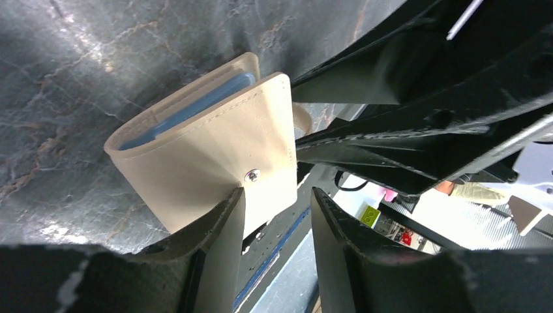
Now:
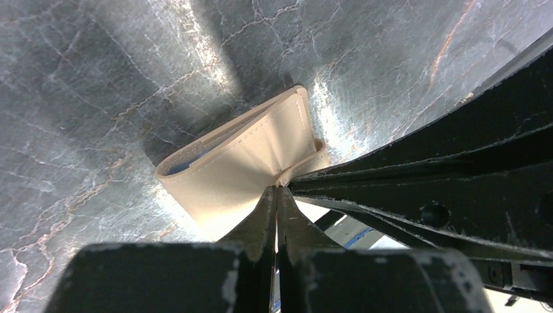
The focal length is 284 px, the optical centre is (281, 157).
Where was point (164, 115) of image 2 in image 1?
[104, 80]
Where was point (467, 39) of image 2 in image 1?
[374, 17]
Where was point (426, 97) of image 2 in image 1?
hidden
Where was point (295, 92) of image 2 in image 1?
[245, 56]
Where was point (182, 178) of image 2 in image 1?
[137, 155]
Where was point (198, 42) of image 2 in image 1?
out of view
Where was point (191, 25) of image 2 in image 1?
out of view
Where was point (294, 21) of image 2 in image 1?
out of view
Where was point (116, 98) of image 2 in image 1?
[40, 54]
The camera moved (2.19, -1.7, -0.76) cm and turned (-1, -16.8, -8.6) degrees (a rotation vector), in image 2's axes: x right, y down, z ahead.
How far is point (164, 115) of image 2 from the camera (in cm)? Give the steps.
Same point in image 1: (104, 80)
Lens distortion: small
With the camera's turn undone = (104, 80) rotated by (1, 16.8, 8.6) degrees = (215, 67)
Disparity in x = 215 − 164 = 51 px
Pixels from centre = 215 − 281 = -66 px
Depth = (focal length × move right − pixels from centre × move ahead) ÷ disparity = (284 × 2.19 − (-66) × (-0.76)) ÷ 51 = (621.96 − 50.16) ÷ 51 = 571.8 ÷ 51 = 11.2 cm
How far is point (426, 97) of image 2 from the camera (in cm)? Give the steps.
Same point in image 1: hidden, so can't triangulate
Depth by eye ≈ 22.4 cm
